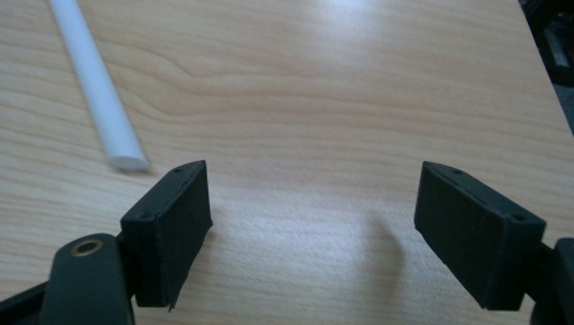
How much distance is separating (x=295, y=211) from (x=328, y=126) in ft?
0.15

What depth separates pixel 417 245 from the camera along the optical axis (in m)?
0.11

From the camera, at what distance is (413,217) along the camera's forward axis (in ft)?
0.39

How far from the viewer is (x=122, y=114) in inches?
4.85

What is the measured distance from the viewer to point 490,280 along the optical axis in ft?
0.22

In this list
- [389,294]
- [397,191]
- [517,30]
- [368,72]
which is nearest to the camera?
[389,294]

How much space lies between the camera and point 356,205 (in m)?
0.12

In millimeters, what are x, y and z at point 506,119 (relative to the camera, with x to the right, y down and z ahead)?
(114, -22, 150)

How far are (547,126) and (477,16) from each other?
0.09 m

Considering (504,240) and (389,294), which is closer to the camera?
(504,240)

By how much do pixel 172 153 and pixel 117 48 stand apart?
7.3 cm

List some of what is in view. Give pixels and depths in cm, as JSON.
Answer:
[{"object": "rod", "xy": [102, 95], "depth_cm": 12.5}]

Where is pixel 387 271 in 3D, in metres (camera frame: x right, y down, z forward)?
(0.037, 0.040, 0.107)

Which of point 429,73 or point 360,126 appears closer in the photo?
point 360,126

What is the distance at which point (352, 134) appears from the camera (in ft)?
0.45

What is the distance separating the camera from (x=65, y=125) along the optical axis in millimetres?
125

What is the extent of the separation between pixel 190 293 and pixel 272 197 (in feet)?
0.15

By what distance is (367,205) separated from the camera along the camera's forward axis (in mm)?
120
